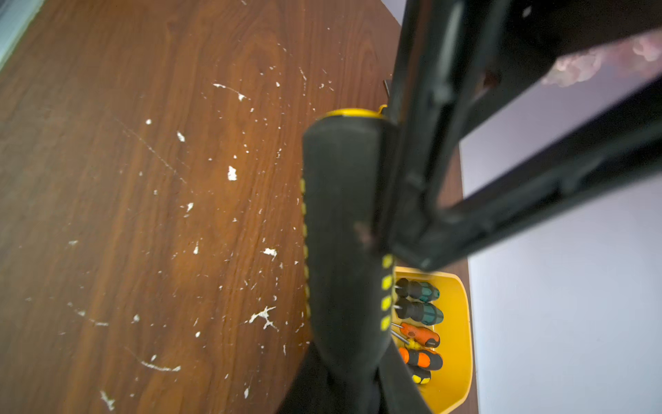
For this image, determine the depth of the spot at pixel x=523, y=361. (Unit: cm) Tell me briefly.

The spot at pixel x=523, y=361 is at a depth of 47.7 centimetres.

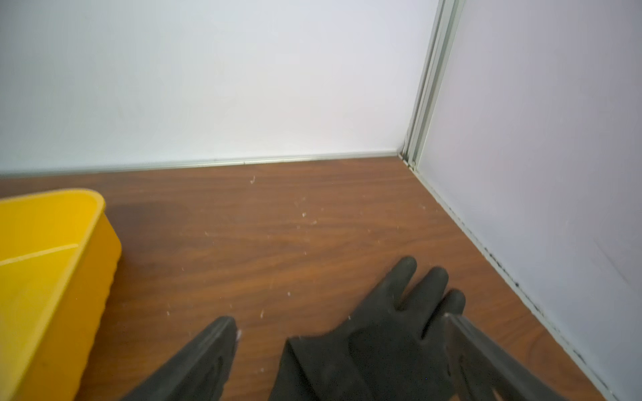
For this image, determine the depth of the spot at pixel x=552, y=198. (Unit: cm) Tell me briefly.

The spot at pixel x=552, y=198 is at a depth of 26.2 centimetres.

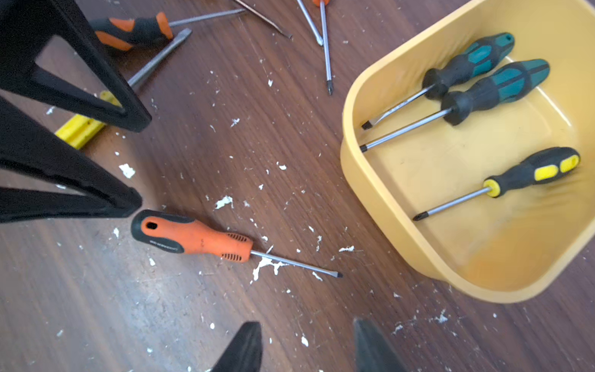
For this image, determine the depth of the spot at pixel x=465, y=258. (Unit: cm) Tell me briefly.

The spot at pixel x=465, y=258 is at a depth of 21.1 centimetres.

